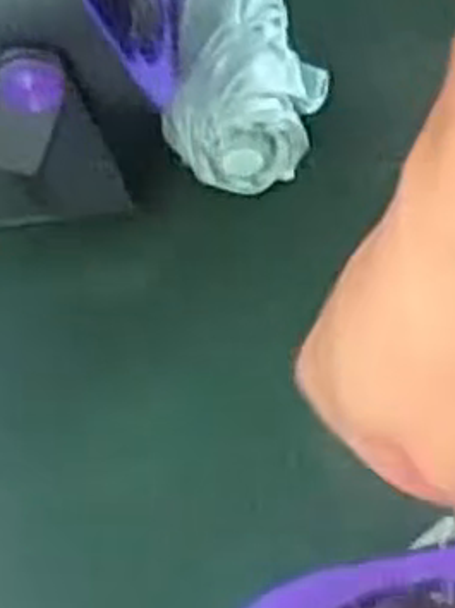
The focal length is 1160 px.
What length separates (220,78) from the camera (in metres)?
0.537

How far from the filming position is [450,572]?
379 millimetres

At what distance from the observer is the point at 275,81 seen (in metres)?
0.545

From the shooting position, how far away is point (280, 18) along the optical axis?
1.870 ft

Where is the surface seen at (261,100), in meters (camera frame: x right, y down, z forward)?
(0.016, -0.096, 0.537)

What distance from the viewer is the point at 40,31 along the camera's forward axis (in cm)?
50.0

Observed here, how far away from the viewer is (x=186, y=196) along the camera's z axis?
569 millimetres

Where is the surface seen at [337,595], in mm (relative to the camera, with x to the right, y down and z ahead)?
(35, 91, 378)

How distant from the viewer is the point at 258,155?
1.796 feet

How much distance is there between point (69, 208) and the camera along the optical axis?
0.564 m

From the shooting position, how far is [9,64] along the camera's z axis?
0.465 meters

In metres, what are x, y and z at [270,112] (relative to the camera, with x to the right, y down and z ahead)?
(0.020, -0.090, 0.536)
